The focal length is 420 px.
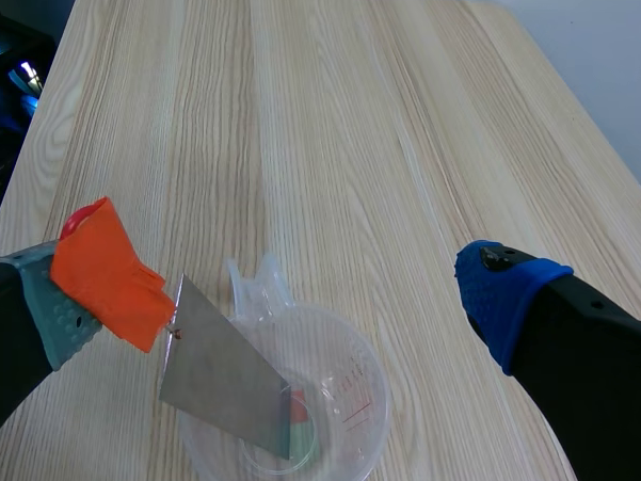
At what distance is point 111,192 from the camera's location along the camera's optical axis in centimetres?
33.9

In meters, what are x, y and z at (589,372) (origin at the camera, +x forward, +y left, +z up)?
(0.072, -0.047, -0.023)

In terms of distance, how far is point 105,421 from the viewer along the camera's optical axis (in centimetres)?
24.3

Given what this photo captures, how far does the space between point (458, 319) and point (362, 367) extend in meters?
0.131

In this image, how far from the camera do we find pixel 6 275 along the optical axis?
81 millimetres

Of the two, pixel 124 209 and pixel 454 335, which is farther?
pixel 124 209

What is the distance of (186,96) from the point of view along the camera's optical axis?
1.366ft

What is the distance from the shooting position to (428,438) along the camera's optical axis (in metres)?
0.259

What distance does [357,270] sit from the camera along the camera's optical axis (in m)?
0.325

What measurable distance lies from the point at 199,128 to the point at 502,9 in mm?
504

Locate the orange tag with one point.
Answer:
(106,274)

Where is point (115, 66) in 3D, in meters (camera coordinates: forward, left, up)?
(0.430, 0.211, 0.179)

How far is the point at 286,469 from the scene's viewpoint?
23.9 centimetres

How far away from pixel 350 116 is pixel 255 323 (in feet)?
0.932

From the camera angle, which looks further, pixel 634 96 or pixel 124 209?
pixel 634 96

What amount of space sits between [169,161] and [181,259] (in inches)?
4.06

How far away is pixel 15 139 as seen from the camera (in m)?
0.965

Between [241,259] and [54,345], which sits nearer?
[54,345]

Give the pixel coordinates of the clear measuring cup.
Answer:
(350, 437)
